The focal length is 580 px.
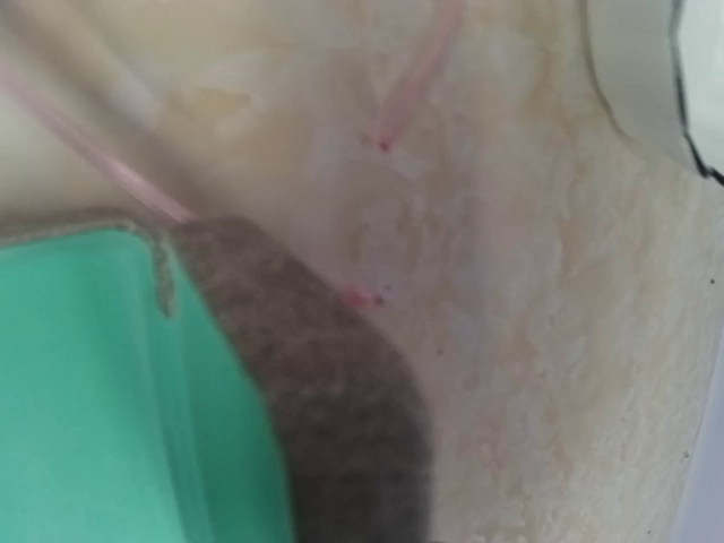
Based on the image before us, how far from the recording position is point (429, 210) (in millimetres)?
179

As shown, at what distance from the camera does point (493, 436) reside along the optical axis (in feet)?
0.786

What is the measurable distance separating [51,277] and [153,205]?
0.028m

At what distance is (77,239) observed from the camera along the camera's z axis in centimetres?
11.3

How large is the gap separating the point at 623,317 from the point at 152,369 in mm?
240

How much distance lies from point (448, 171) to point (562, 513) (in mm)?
238

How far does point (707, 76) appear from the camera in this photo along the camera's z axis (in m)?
0.238

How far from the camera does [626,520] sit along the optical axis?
1.297 ft

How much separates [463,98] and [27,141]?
0.405ft

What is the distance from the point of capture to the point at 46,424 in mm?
119

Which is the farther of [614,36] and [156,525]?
[614,36]

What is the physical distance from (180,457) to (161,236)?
55mm

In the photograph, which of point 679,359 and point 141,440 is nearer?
point 141,440

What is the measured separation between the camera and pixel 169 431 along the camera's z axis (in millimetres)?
135

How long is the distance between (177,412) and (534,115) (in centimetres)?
15.2

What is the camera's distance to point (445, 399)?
0.211 m

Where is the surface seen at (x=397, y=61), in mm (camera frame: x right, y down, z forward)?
(11, -59, 156)

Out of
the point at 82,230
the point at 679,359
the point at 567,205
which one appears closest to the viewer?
the point at 82,230

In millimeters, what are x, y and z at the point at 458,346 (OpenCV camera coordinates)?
(37, 27, 206)

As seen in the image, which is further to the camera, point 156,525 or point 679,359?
point 679,359

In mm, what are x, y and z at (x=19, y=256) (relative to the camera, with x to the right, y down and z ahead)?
(-69, -3, 108)

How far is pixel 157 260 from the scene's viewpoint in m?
0.123

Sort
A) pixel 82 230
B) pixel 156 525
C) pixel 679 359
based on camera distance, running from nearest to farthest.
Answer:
1. pixel 82 230
2. pixel 156 525
3. pixel 679 359
